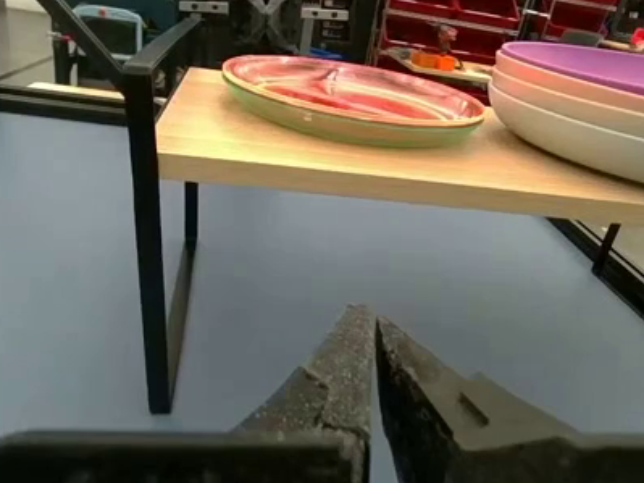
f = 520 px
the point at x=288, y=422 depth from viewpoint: 6.1 cm.
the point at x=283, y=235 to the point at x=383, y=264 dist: 9.6 cm.
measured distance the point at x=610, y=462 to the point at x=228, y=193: 53.7 cm.
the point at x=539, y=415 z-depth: 6.4 cm.
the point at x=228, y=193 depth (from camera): 55.5 cm.
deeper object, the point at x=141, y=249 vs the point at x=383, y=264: The point at x=383, y=264.
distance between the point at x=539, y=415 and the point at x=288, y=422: 3.0 cm.
